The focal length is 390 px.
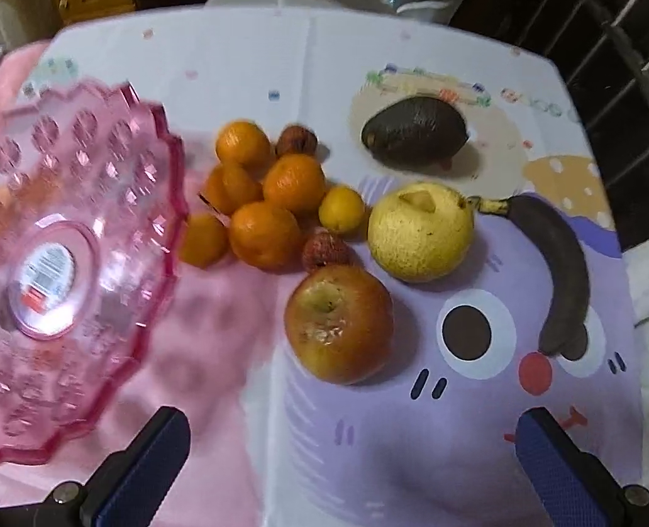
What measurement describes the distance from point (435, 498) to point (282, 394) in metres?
0.13

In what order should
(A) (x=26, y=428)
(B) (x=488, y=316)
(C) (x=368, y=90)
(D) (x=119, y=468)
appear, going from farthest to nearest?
(C) (x=368, y=90) → (B) (x=488, y=316) → (A) (x=26, y=428) → (D) (x=119, y=468)

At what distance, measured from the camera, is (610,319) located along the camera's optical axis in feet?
0.93

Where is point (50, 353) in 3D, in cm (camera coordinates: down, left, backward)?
(6.0, 20.6, -23.0)

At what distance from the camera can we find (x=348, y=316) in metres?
0.21

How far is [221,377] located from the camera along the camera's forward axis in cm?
24.1

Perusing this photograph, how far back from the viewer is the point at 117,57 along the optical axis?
0.34 m

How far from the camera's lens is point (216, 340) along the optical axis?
0.25m

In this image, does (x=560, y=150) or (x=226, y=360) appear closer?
(x=226, y=360)

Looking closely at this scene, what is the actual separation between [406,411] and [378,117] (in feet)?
0.72

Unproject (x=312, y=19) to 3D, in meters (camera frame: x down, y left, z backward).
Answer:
(-0.284, 0.018, -0.384)

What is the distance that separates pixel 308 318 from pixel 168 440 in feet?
0.41

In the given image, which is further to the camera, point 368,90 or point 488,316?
point 368,90

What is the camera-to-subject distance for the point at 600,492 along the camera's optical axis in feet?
0.19

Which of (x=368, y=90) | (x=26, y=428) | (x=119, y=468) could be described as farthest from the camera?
(x=368, y=90)

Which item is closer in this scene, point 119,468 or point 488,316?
point 119,468

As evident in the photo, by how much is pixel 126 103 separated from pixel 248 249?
0.14m

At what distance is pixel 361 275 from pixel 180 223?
10.5 centimetres

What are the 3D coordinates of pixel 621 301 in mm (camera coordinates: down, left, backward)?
(29, -284, -291)

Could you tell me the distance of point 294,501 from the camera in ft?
0.71

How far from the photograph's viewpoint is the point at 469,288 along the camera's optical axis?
27.9 cm

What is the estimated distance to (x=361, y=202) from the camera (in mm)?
266

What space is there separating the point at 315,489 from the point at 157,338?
5.78 inches
